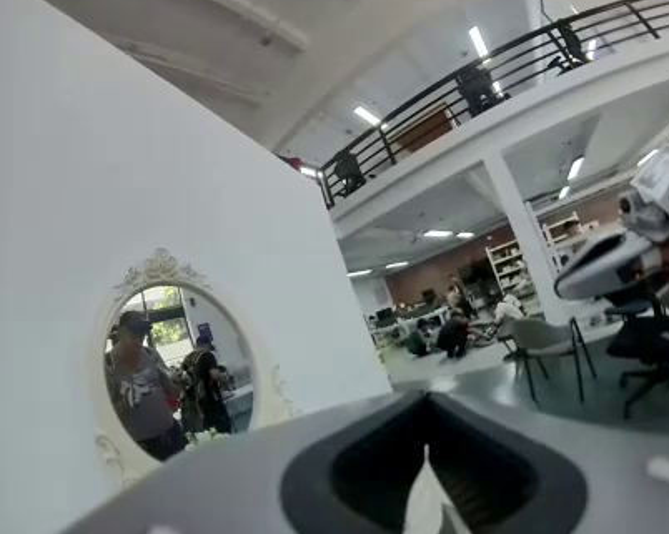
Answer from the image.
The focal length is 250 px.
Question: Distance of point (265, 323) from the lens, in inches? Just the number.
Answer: 38.7

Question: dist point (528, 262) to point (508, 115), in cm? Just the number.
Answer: 175.9

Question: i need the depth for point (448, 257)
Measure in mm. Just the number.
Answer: 5352

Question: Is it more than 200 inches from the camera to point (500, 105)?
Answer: No.

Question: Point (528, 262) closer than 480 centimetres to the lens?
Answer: Yes.

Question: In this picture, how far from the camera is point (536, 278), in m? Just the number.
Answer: 2.096

